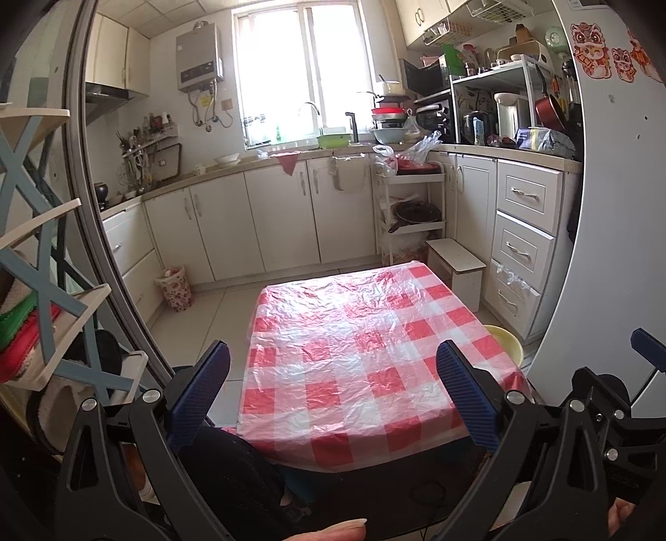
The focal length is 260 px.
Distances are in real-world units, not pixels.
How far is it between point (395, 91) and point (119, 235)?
6.532ft

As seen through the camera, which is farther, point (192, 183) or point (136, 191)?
point (136, 191)

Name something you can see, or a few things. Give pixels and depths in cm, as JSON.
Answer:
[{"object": "patterned basket", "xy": [175, 287], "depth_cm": 139.1}, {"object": "table", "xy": [354, 354], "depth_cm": 47.3}]

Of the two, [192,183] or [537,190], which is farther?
[192,183]

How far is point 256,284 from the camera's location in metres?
1.653

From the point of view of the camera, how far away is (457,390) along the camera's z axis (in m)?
0.090

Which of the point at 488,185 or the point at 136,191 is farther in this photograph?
the point at 136,191

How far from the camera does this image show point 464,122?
1102 millimetres

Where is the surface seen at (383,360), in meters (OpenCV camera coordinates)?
(0.097, 0.166, 0.448)

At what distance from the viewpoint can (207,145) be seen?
166.6 cm

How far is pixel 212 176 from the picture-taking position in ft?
4.341

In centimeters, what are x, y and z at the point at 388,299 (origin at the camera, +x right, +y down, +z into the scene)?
(14.2, 7.2, 62.4)

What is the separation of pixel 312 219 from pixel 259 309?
96.9 centimetres

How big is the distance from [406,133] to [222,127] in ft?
4.428

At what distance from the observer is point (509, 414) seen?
0.060m

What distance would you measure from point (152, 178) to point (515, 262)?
2.342 m

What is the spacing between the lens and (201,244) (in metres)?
1.490

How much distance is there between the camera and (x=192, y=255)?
1.510 meters
